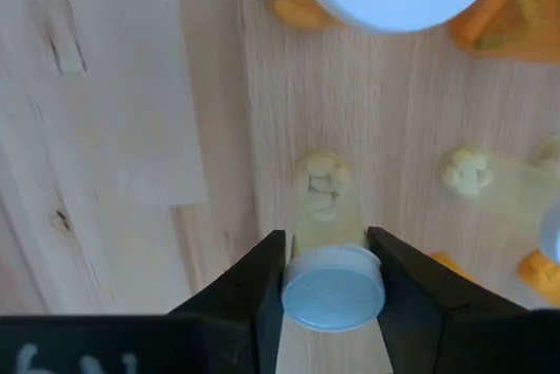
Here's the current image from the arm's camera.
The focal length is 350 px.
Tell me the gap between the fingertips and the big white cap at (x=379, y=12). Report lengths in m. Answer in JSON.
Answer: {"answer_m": 0.07}
